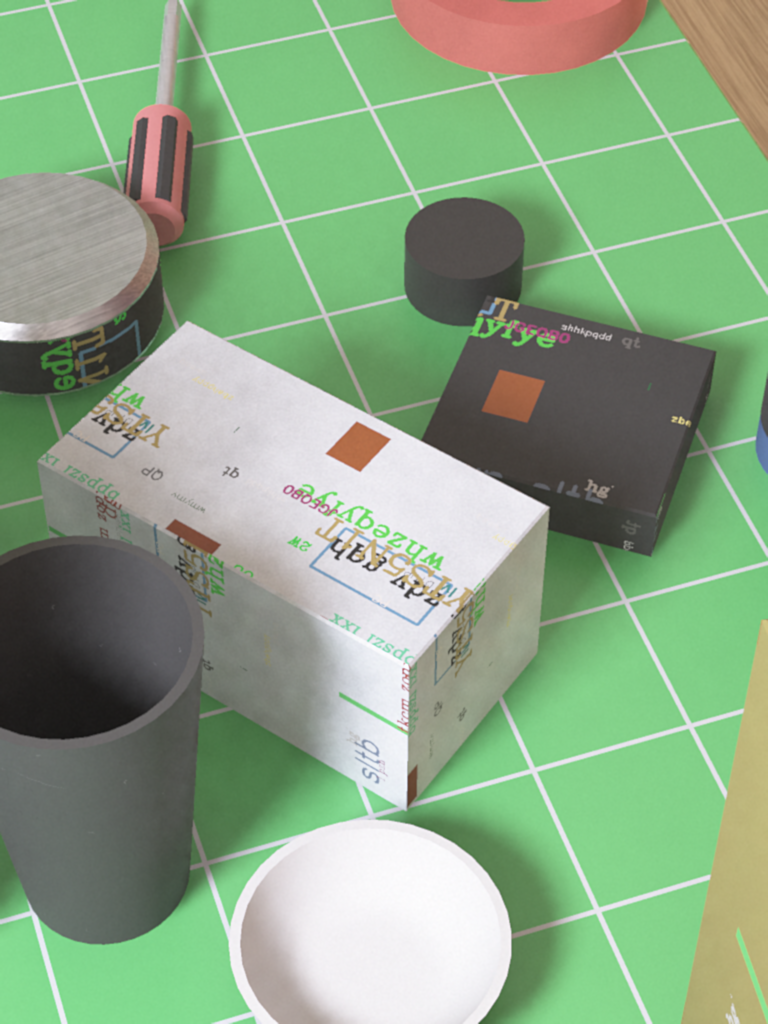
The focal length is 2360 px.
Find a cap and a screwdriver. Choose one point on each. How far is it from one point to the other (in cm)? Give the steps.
Cap: at (462, 258), depth: about 83.4 cm
Screwdriver: at (162, 145), depth: about 87.4 cm
Gap across the image: about 11.9 cm
Depth gap = 87.4 - 83.4 = 4.0 cm
Distance = sqrt(gap across the image^2 + depth gap^2) = sqrt(11.9^2 + 4.0^2) = 12.6 cm
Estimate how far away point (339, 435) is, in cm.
71.3
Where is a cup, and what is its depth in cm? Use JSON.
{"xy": [84, 679], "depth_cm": 66.9}
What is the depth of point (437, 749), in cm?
70.8
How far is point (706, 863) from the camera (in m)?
0.699
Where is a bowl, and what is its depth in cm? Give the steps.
Position in the image: (370, 930)
Edge pixels: (231, 922), (508, 922)
Apparent size = 508 - 231 = 277 px
Real size: about 7.7 cm
Depth = focal length * real size / apparent size = 2360 * 7.7 / 277 = 65.6 cm
